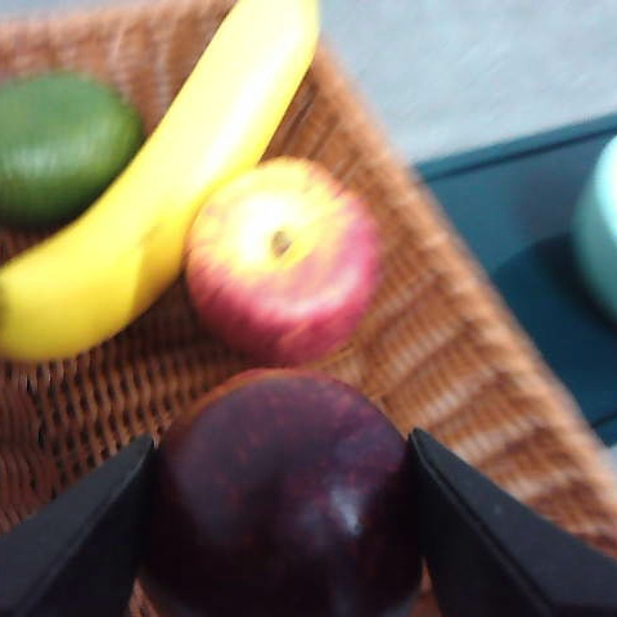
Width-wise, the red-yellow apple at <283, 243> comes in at 6.6cm.
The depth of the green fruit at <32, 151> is 21.7cm.
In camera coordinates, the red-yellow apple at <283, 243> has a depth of 19.4cm.
